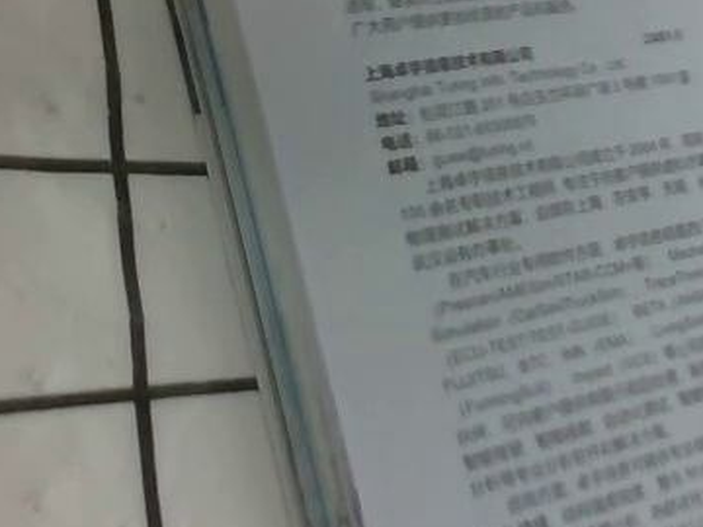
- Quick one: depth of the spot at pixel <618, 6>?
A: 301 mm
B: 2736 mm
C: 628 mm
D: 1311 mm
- A
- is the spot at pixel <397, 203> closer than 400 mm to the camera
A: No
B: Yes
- B
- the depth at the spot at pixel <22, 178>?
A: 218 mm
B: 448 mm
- A
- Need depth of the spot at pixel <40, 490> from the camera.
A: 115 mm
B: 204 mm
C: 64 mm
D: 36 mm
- B
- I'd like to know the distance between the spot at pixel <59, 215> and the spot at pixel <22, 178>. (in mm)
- 9 mm
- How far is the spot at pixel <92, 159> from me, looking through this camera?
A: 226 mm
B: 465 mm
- A
